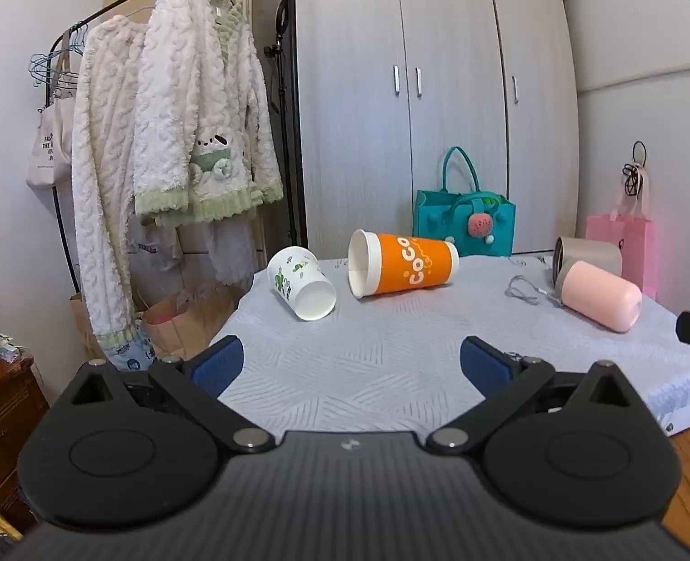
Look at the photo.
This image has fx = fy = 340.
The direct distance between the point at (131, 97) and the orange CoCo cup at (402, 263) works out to 0.83 metres.
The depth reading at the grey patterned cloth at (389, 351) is 0.33 metres.
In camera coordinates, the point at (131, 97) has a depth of 0.67 metres.
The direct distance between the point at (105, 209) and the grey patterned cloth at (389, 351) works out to 0.83 metres.
